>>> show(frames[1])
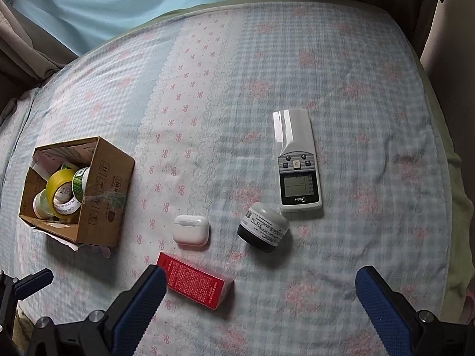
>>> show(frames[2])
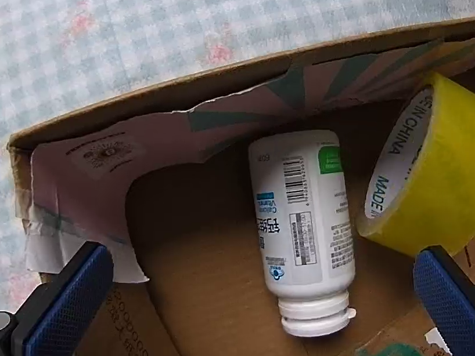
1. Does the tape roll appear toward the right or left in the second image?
right
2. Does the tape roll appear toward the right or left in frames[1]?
left
